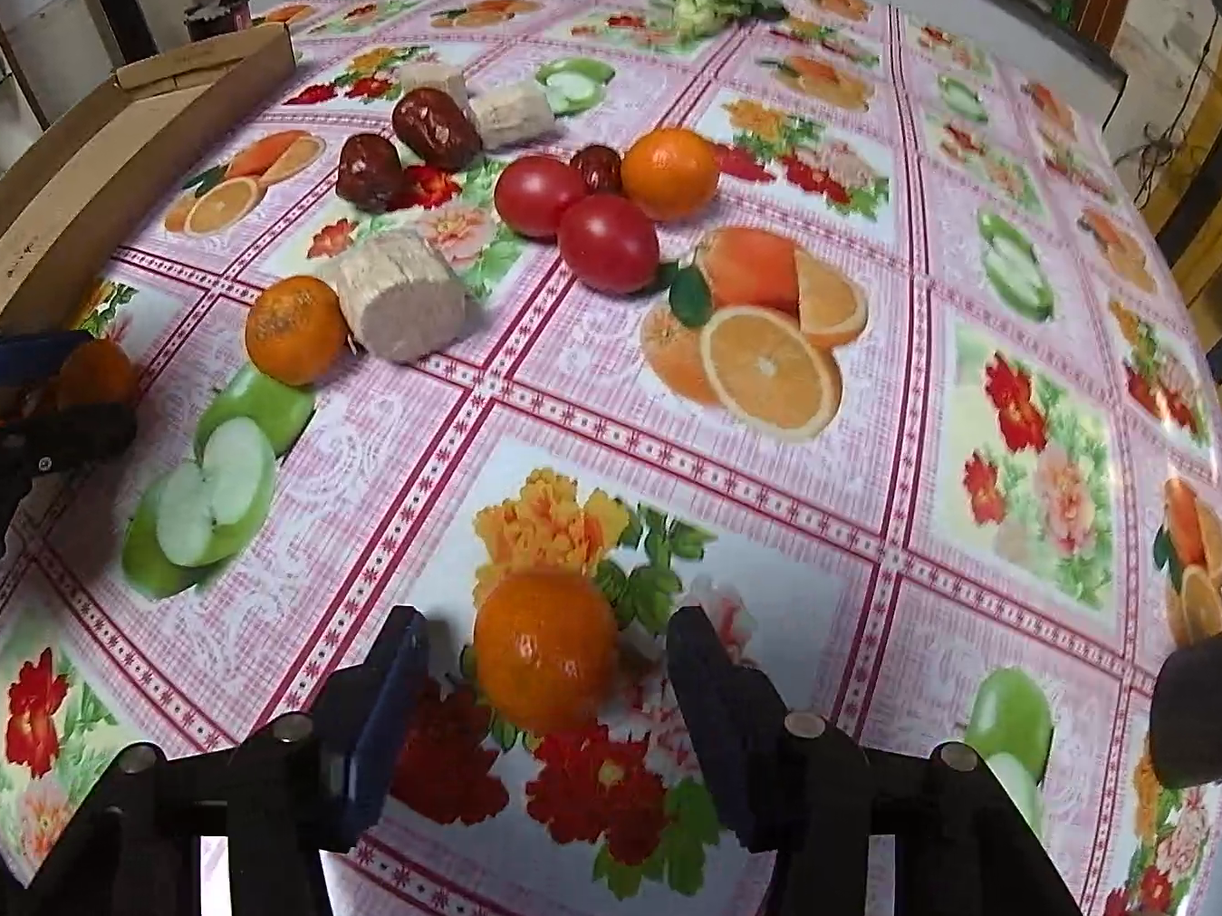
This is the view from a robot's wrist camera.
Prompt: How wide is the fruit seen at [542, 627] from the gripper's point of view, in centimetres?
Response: About 2.7 centimetres.

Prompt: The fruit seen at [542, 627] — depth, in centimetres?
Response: That's 9.8 centimetres.

